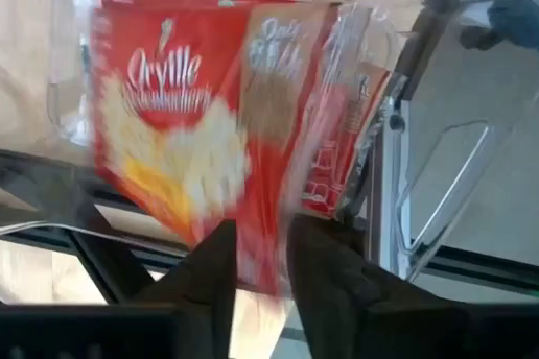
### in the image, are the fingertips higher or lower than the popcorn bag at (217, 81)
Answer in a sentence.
In the image, the fingertips appear lower than the popcorn bag at (217, 81).

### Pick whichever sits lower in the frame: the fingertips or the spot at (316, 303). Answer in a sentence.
The spot at (316, 303) is lower in the frame.

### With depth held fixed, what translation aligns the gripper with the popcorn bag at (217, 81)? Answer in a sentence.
The move is 18 mm to the left and 39 mm up.

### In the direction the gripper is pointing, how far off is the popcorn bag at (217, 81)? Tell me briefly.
About 98 mm.

